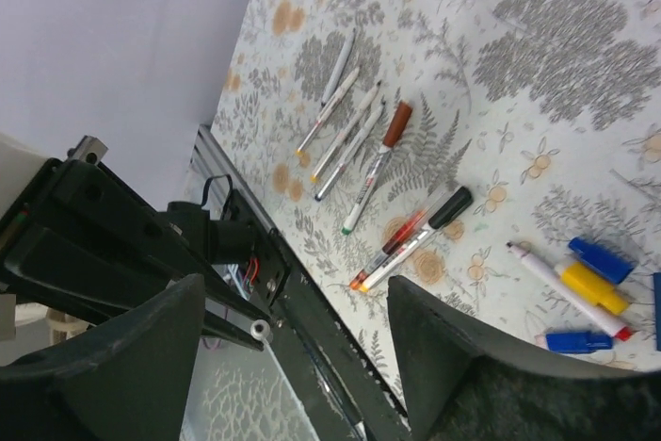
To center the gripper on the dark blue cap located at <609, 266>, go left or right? The dark blue cap located at <609, 266>? right.
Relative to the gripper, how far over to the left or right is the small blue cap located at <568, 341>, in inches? Maybe 6.6 in right.
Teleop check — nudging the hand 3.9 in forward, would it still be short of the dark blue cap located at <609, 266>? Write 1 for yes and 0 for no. 0
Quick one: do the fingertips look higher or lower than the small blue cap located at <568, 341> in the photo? The fingertips are higher in the photo.
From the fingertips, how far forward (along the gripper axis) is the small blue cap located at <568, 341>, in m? 0.025 m from the fingertips.
